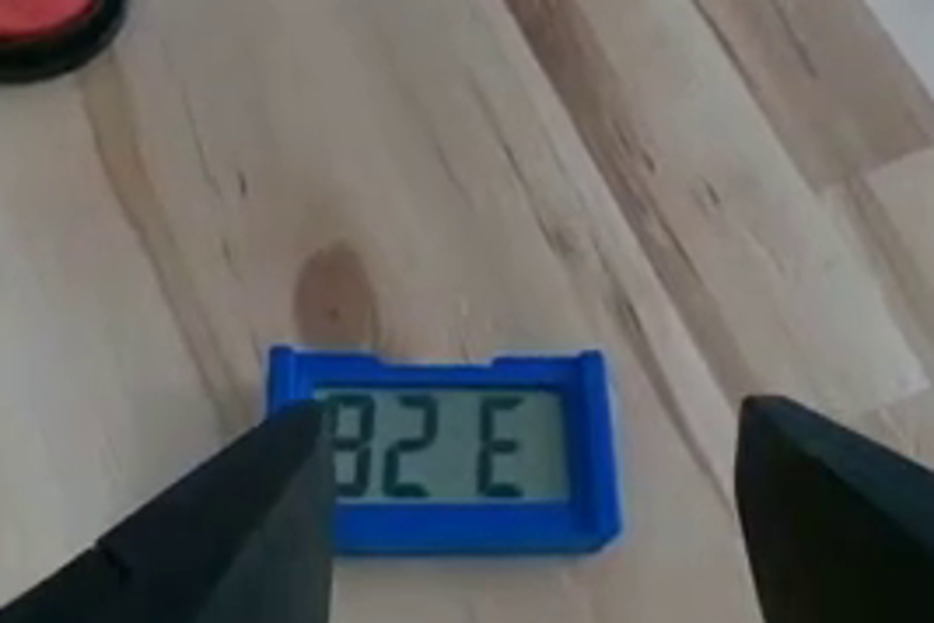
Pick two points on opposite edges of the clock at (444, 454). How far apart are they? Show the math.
Physical size ≈ 3.4 cm
Edge pixels: (444, 365), (444, 554)
Size in the image = 554 - 365 = 189 px
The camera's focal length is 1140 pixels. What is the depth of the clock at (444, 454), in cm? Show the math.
Depth = focal length · physical size / size in the image = 1140 · 3.4 / 189 = 20.5 cm
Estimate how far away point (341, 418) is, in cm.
20.2
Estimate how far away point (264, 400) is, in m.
0.214
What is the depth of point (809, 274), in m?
0.243
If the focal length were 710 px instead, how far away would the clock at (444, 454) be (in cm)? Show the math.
Depth = focal length · physical size / size in the image = 710 · 3.4 / 189 = 12.8 cm
